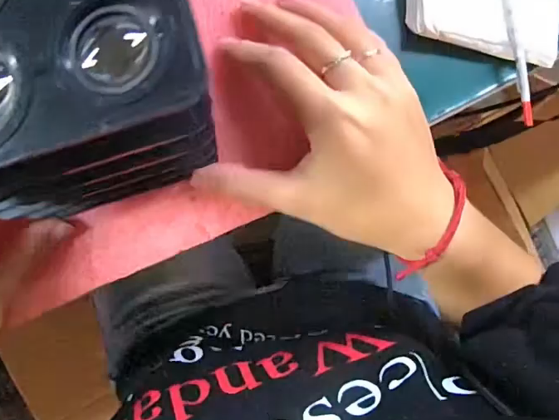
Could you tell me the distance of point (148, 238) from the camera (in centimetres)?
26.3

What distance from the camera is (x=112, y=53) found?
0.10 m

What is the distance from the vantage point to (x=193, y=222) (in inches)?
10.48

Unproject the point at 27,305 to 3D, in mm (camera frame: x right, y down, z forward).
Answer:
(-135, 54, 249)

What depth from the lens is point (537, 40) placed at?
283mm

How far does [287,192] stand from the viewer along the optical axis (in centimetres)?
24.6

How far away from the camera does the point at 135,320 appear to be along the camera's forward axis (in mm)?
530

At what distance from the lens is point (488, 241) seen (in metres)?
0.30

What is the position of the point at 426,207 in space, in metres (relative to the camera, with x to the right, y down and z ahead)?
(0.073, 0.000, 0.248)

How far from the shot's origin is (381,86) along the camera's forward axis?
0.24 meters

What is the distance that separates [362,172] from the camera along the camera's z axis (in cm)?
23.5
